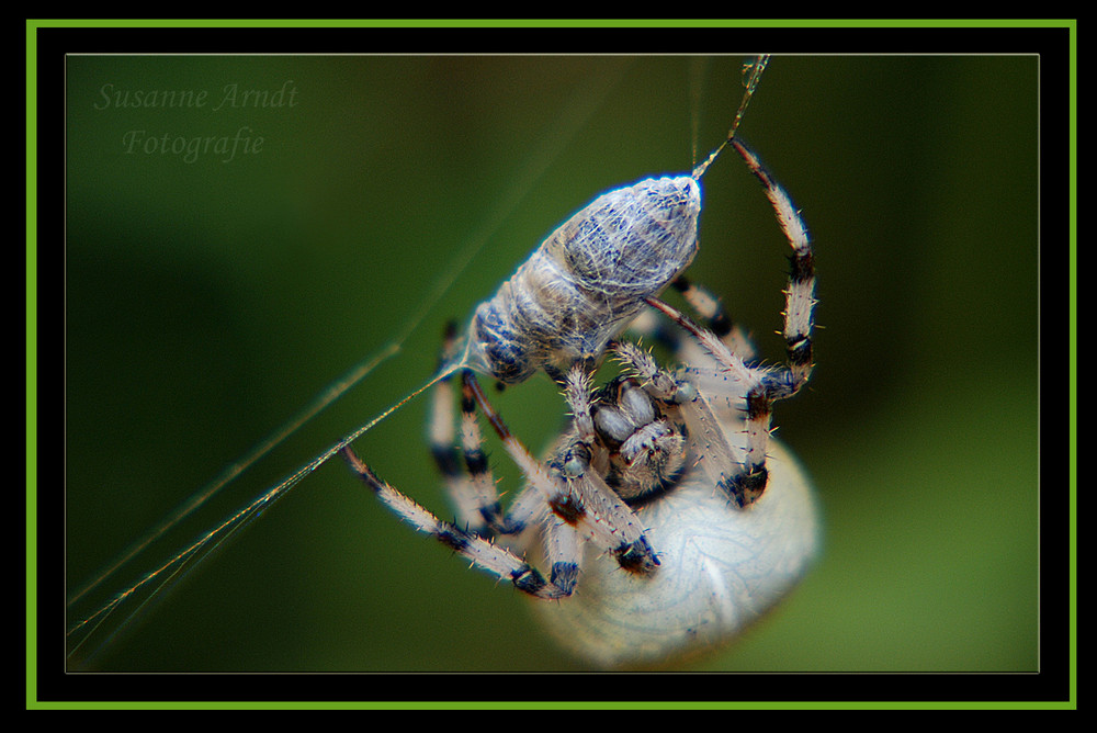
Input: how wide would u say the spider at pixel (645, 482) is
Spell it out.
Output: nineteen millimetres
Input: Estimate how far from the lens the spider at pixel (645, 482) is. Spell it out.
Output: thirty-five millimetres
